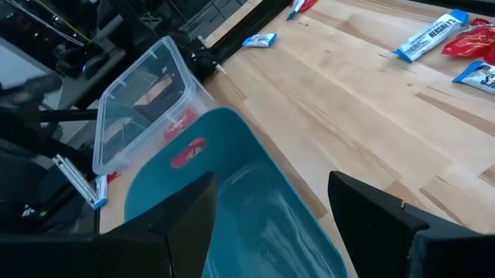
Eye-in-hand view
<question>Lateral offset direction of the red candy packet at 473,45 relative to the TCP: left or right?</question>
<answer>right</answer>
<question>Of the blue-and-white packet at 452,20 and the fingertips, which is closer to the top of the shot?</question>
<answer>the blue-and-white packet at 452,20</answer>
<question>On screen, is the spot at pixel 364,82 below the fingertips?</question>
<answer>no</answer>
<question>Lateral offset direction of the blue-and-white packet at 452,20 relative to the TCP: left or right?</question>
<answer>right</answer>
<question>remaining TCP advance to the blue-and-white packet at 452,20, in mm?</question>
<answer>265 mm</answer>
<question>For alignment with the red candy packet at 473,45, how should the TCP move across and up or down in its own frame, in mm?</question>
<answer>right by 255 mm, up by 56 mm</answer>
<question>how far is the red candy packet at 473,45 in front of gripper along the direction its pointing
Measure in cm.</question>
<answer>22.5 cm</answer>
